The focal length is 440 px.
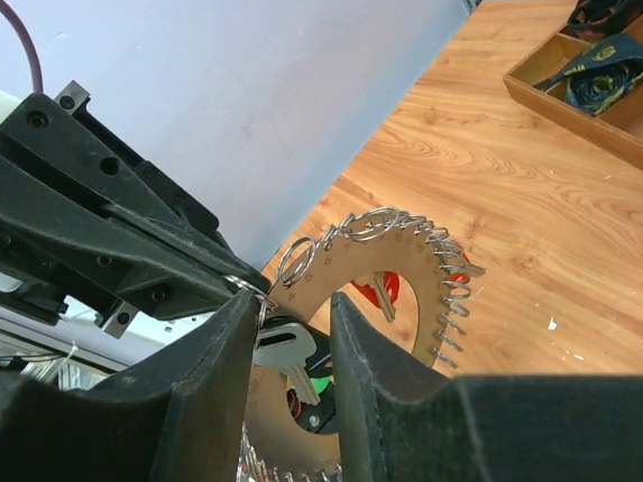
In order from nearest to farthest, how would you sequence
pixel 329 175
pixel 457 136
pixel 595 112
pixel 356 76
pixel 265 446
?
pixel 265 446 → pixel 595 112 → pixel 457 136 → pixel 356 76 → pixel 329 175

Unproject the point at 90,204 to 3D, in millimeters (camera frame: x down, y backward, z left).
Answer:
(-15, -171, 92)

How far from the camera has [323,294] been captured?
17.2 centimetres

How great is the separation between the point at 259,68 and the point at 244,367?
28.43 inches

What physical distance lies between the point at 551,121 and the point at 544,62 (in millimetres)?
98

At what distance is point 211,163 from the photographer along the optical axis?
779 millimetres

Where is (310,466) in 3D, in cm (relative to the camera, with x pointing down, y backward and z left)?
(10.6, -20.1, 0.5)

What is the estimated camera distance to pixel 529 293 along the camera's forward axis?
50.0cm

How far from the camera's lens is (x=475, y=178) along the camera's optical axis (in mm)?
634

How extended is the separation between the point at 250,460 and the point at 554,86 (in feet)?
1.922

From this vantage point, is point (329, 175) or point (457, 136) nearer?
point (457, 136)

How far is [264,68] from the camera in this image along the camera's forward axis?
2.493 feet

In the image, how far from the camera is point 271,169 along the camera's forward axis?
33.02 inches

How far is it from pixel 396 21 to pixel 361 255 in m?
0.798

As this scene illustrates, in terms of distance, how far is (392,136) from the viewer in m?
0.807

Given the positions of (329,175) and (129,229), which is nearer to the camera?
(129,229)

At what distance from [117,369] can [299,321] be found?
0.792 meters

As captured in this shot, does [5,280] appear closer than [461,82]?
Yes

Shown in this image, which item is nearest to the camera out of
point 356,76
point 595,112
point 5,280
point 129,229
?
point 129,229

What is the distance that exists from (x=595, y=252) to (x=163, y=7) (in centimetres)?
67.2

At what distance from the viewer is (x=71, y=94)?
0.614ft

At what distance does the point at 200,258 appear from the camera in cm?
16.1

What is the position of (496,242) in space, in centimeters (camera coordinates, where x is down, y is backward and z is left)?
(0.2, -55.9, -22.2)
